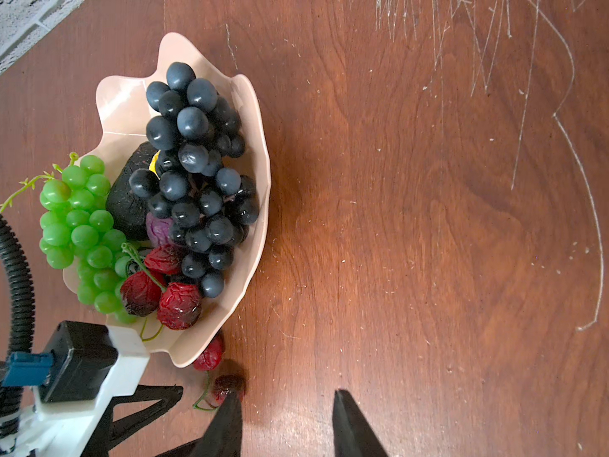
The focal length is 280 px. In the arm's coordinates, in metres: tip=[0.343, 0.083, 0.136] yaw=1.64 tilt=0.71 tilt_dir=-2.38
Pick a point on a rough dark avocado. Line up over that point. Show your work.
Rough dark avocado: pixel (128, 208)
Spot straight below the gripper: (367, 328)
Offset right in the picture ≈ -0.196 m
Offset up in the picture ≈ 0.091 m
Picture right, in the arm's axes = (cos(yaw), sin(yaw)) = (cos(1.64), sin(1.64)) = (-0.069, 0.998)
Picture up, in the arm's axes = (-sin(yaw), cos(yaw)) = (-0.998, -0.069)
Move = offset right × picture right + offset up × picture up = -0.196 × (-0.069, 0.998) + 0.091 × (-0.998, -0.069) = (-0.077, -0.202) m
New position = tip + move = (0.343, 0.083) + (-0.077, -0.202) = (0.266, -0.119) m
Length of the move = √((-0.077)² + (-0.202)²) = 0.216 m
Lined up already (within 0.02 m)? 0.216 ≥ 0.02, so no
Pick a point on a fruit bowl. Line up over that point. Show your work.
Fruit bowl: pixel (125, 111)
Spot straight below the gripper: (367, 328)
Offset right in the picture ≈ -0.223 m
Offset up in the picture ≈ 0.186 m
Picture right, in the arm's axes = (cos(yaw), sin(yaw)) = (cos(1.64), sin(1.64)) = (-0.069, 0.998)
Picture up, in the arm's axes = (-sin(yaw), cos(yaw)) = (-0.998, -0.069)
Move = offset right × picture right + offset up × picture up = -0.223 × (-0.069, 0.998) + 0.186 × (-0.998, -0.069) = (-0.170, -0.235) m
New position = tip + move = (0.343, 0.083) + (-0.170, -0.235) = (0.173, -0.152) m
Length of the move = √((-0.170)² + (-0.235)²) = 0.290 m
Lined up already (within 0.02 m)? 0.290 ≥ 0.02, so no
